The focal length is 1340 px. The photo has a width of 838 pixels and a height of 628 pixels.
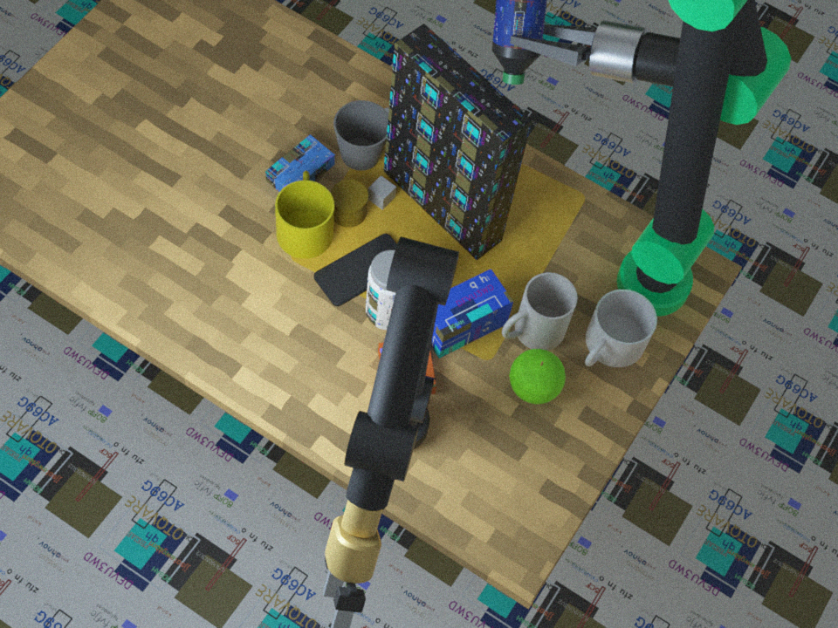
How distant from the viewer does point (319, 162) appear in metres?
2.11

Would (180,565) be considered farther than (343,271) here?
Yes

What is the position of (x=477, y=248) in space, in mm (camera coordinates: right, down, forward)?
(91, -101, 2053)

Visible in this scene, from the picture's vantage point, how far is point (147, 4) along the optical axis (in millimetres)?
2270

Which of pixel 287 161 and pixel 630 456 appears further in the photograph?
pixel 630 456

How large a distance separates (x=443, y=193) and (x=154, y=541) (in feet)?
3.31

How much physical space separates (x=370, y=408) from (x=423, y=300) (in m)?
0.14

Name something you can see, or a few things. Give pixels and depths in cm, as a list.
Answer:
- bottle (518,24): 178.2 cm
- box (300,162): 210.8 cm

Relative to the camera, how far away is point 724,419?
2808 millimetres

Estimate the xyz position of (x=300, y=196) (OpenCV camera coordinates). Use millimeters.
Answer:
(-183, -181, 2061)

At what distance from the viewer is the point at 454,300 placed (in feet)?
6.43

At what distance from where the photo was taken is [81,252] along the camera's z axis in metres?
2.04

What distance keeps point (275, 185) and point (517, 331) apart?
45.1 cm

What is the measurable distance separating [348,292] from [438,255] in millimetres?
537

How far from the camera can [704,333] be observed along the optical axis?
2901mm

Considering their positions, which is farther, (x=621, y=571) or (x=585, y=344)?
(x=621, y=571)

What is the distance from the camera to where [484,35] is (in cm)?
324.2

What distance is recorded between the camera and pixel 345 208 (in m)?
2.05
